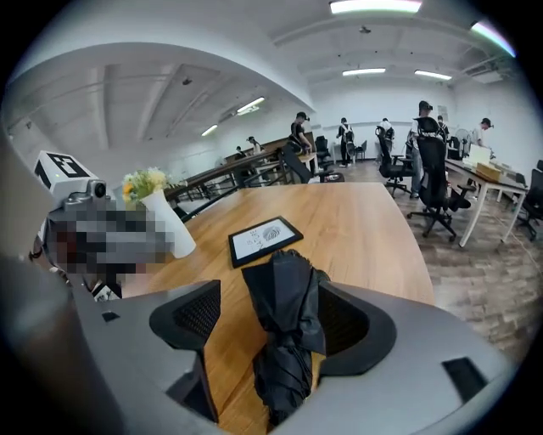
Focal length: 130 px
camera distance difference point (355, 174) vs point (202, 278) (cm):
286.4
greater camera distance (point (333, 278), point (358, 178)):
point (358, 178)
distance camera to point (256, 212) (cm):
57.9
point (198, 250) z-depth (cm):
42.1
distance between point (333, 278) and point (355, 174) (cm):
393.1
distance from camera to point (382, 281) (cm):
18.0
